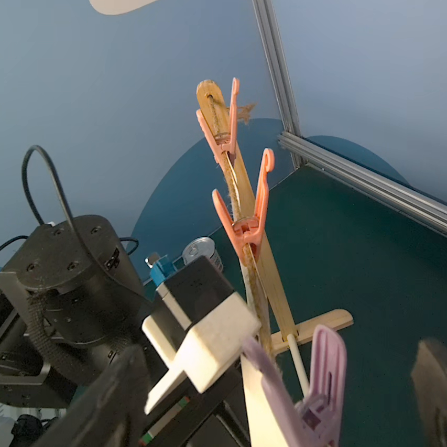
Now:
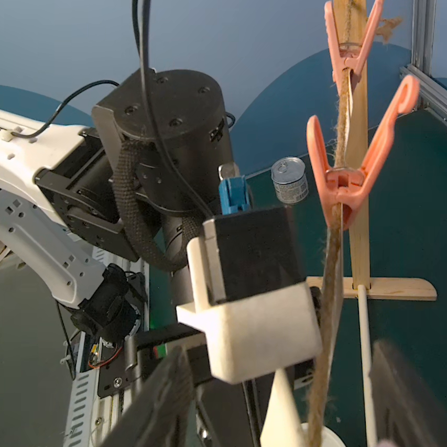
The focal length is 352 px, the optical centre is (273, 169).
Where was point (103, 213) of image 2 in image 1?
moved
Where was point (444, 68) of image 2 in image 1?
[311, 129]
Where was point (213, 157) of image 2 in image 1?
moved
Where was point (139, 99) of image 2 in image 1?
moved
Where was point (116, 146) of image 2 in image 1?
moved
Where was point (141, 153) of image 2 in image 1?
moved
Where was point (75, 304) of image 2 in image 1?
out of view
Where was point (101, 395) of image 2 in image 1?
out of view
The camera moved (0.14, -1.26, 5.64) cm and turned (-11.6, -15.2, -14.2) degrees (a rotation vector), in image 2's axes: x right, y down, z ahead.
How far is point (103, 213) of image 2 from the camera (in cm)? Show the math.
Same point in image 1: it moved, so can't triangulate
Depth by eye ≈ 25.9 cm
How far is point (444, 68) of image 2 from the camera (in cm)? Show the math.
Same point in image 1: (311, 129)
Lens distortion: small, but non-square pixels can throw off triangulation
Depth by eye ≈ 77.8 cm
